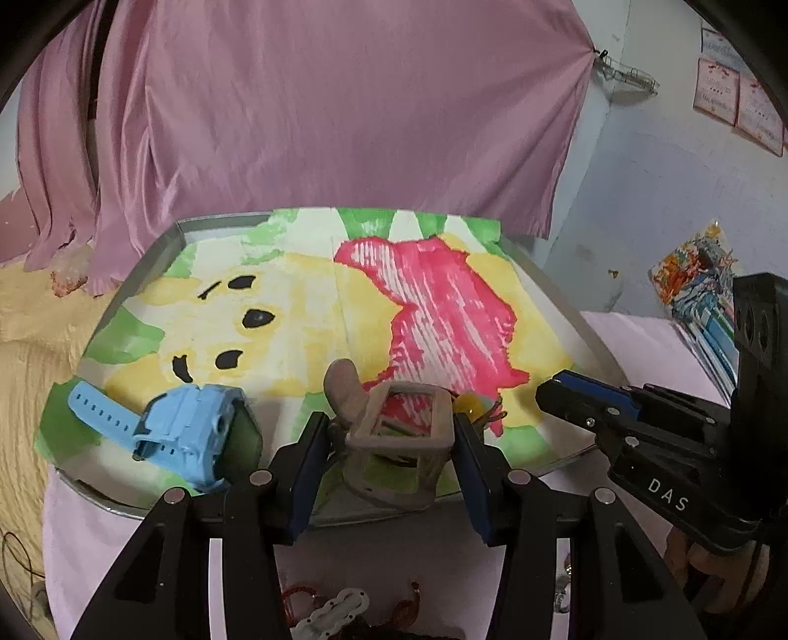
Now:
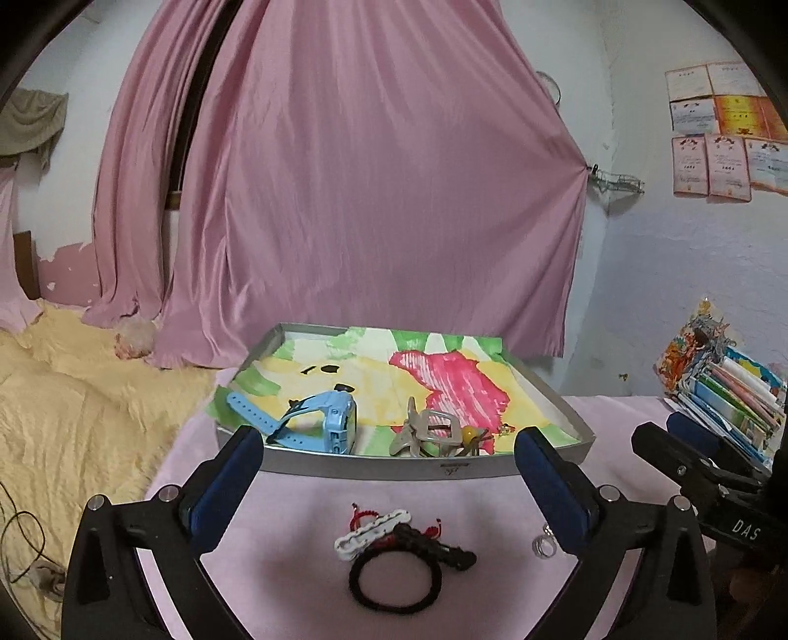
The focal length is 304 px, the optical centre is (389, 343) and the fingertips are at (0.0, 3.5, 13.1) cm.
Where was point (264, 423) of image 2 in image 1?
[122, 430]
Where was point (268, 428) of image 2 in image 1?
[127, 438]
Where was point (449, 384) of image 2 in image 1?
[427, 291]
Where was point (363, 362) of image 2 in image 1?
[294, 261]
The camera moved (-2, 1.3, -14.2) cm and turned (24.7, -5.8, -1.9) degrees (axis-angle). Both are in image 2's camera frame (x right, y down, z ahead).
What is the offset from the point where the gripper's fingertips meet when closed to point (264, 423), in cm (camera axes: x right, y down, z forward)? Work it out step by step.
Match in image 1: (122, 430)
Lens distortion: too large to triangulate
Depth ≈ 23.0 cm
Right of the camera ≈ -10.3 cm
Down from the camera ≈ 6.6 cm
Offset = (right, down, depth) - fingertips = (-10.3, 6.6, 23.0) - (0.0, 3.5, 13.1) = (-10.3, 3.1, 9.9) cm
Between the fingers? no
